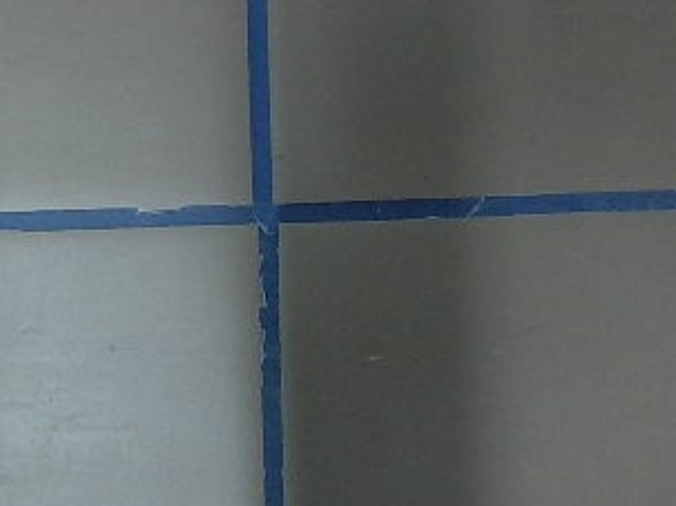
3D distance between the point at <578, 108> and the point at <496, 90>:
4cm
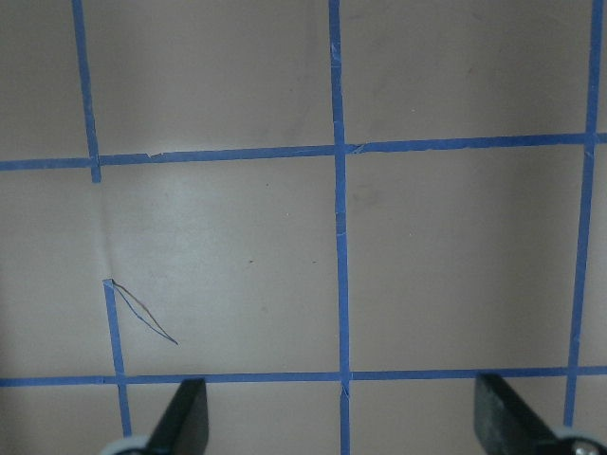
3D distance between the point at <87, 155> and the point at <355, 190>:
27cm
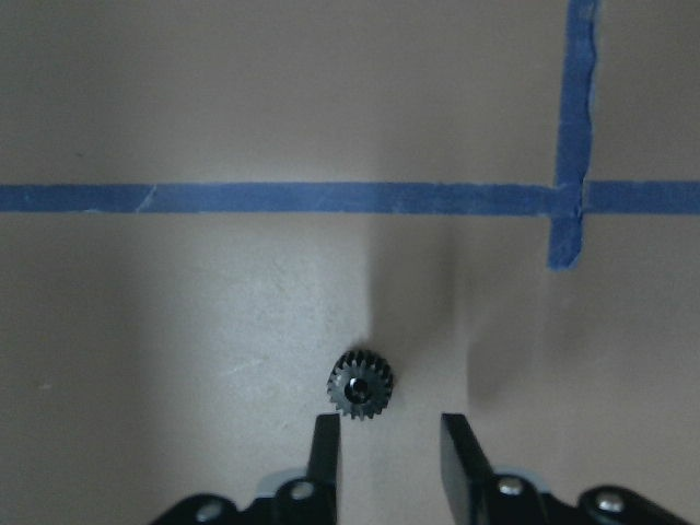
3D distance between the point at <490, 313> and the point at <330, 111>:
8cm
